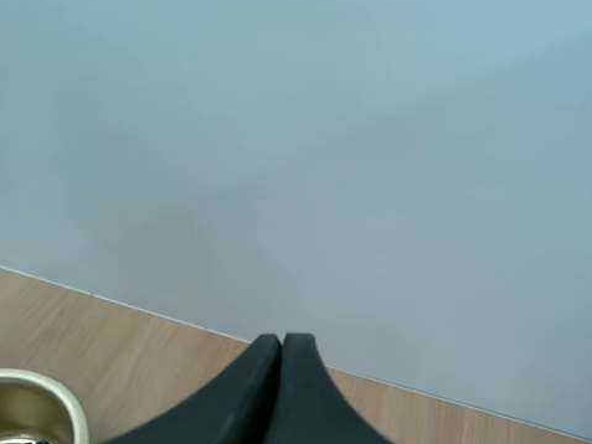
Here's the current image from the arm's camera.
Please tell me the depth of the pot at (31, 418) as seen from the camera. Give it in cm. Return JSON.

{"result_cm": 40}

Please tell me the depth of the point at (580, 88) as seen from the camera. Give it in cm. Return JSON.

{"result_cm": 28}

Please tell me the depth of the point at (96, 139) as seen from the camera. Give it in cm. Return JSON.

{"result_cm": 43}

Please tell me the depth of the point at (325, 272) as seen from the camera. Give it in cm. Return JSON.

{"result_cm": 43}

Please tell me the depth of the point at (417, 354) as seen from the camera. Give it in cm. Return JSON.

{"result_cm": 45}

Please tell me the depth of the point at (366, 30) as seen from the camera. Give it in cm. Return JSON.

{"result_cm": 30}

